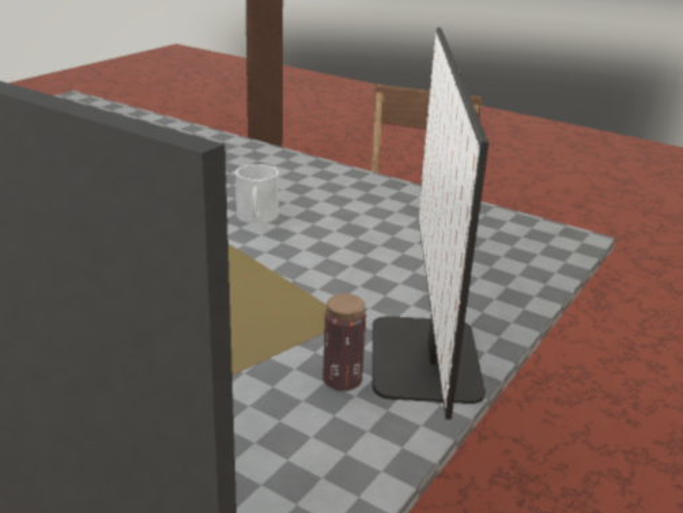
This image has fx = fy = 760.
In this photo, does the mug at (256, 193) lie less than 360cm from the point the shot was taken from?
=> yes
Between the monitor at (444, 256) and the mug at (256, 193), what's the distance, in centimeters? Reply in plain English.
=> Estimated: 67.5cm.
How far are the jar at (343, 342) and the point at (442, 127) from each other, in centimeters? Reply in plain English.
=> Approximately 34.1cm.
